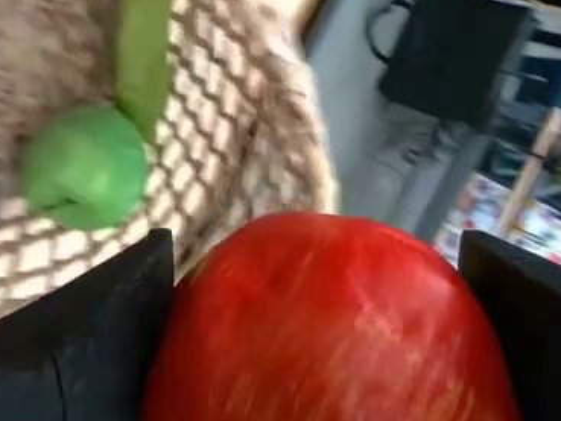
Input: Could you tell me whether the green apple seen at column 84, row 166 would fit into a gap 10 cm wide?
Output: yep
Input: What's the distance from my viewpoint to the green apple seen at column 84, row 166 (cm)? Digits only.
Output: 30.4
